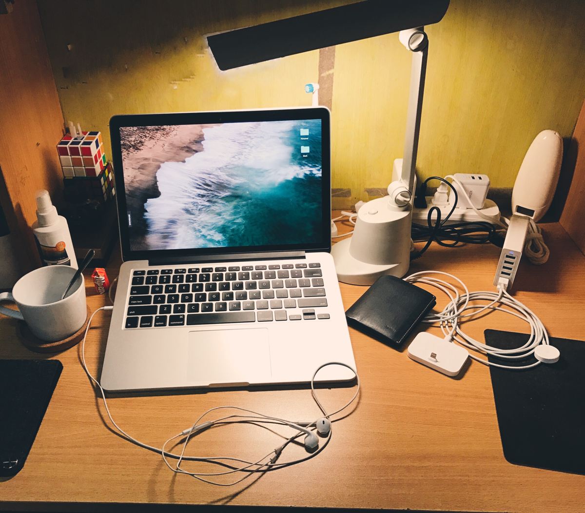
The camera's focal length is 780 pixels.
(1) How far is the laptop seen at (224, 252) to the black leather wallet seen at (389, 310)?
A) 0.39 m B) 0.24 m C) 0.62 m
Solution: B
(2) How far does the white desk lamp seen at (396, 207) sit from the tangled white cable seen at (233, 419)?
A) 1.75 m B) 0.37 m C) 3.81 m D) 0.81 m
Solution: B
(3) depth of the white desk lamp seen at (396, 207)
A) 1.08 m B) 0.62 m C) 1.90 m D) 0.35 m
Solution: A
